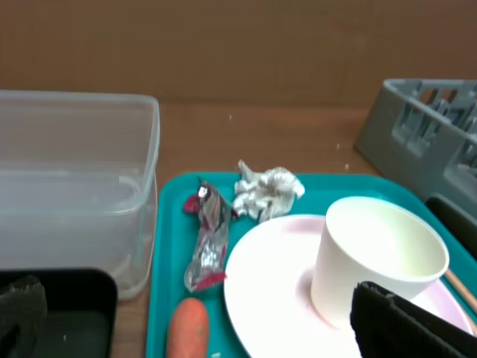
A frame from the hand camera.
Question: Advance the TCP 0.1 m along its approach direction: would it remain short of the tray located at 328,187?
Answer: yep

Question: What distance along the pointing axis separates the jaws from the carrot located at 189,329?
Answer: 0.084 m

Question: Should the hand be moved left or right to match up with the tray located at 328,187?
Answer: right

Question: Gripper needs to face the carrot located at 189,329. What's the shift across and up/down?
Answer: left: 0.007 m; down: 0.118 m

Question: How big is the gap between the gripper tips and the snack wrapper located at 206,204?
Answer: 0.204 m

Question: Lateral offset direction of the plate located at 281,329 relative to the TCP: left or right?
Answer: right

